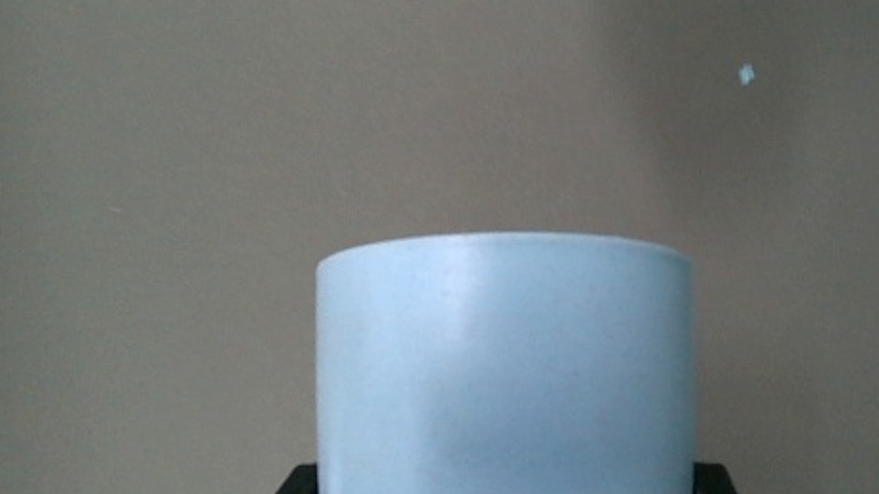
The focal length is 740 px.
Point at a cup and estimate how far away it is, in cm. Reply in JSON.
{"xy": [505, 373], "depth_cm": 11.0}
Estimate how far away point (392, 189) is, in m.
0.363
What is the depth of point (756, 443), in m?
0.370
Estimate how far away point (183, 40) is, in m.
0.358
